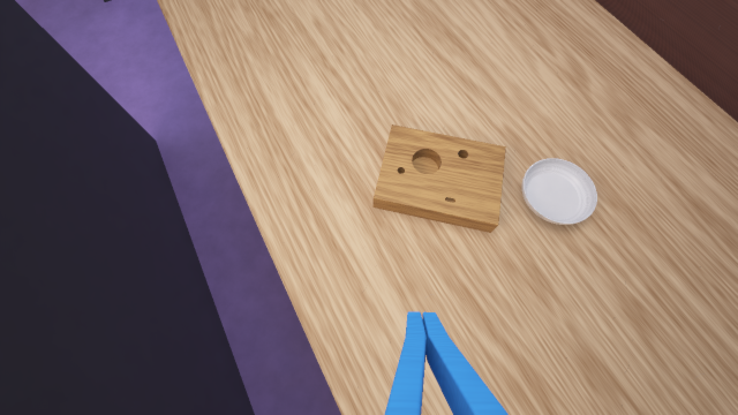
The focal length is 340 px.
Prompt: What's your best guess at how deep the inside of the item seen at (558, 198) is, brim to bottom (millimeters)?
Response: 14

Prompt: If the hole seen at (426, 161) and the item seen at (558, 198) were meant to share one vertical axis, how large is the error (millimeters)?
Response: 135

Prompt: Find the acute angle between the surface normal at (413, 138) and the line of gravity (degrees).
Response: 0

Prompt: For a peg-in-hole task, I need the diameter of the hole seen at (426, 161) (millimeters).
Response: 30

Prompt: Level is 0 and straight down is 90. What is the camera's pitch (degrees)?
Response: 67

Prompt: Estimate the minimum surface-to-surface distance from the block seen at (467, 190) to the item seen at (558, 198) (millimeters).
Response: 22

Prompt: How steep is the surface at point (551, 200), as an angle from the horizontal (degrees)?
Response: 0

